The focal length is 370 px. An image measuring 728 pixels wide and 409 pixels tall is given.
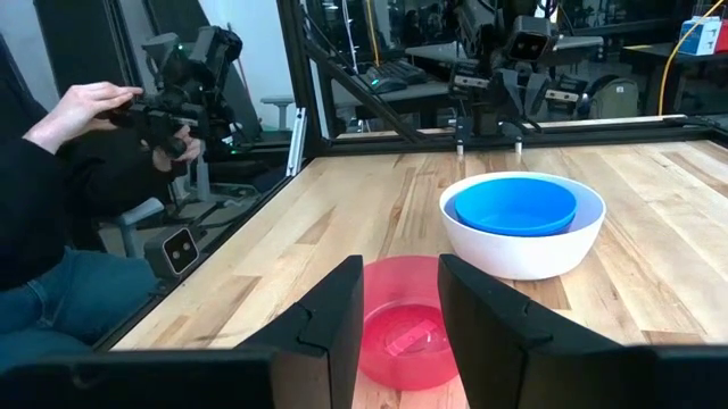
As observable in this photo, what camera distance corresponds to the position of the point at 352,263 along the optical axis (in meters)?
0.099

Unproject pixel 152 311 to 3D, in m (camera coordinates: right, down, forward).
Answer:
(-0.222, 0.109, 0.379)

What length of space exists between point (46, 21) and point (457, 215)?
7.452 feet

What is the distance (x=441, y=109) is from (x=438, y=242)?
0.743 meters

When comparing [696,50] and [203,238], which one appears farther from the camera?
[696,50]

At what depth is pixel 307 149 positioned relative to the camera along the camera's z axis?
2.629ft

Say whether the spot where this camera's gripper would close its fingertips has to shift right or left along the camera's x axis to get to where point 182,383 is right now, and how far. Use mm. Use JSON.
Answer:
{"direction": "left", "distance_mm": 29}

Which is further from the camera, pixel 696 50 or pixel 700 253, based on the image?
pixel 696 50

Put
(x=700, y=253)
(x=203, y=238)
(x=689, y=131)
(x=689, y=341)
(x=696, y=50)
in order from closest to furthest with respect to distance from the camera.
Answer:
(x=689, y=341) → (x=700, y=253) → (x=203, y=238) → (x=689, y=131) → (x=696, y=50)

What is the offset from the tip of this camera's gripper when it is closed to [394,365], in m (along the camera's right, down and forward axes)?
(0.007, 0.090, 0.143)

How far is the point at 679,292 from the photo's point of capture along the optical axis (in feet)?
1.049

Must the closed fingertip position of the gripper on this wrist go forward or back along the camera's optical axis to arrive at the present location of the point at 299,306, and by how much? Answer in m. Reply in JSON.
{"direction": "back", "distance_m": 0.036}

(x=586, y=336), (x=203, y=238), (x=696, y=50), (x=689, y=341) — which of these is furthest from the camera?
(x=696, y=50)

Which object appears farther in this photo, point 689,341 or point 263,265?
point 263,265

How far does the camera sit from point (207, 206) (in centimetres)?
180.8

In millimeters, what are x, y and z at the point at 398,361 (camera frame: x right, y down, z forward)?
(21, 104, 248)

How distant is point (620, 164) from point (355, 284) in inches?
25.85

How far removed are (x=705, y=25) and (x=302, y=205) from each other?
122.69 inches

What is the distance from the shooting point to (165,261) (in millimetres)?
401

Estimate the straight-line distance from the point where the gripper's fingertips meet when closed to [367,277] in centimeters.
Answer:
22.1

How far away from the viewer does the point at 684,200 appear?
1.514ft

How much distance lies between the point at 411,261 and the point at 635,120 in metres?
0.686

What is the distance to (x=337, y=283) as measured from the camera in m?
0.084

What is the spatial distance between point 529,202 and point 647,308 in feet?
0.521

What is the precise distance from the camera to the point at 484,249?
1.132ft

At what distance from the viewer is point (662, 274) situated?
34.3cm

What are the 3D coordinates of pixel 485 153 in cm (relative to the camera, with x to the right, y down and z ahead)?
(22.6, -10.2, 71.5)
